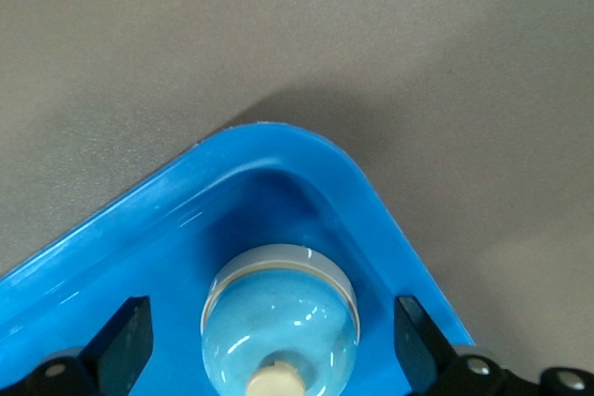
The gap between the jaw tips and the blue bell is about 0.02 metres.
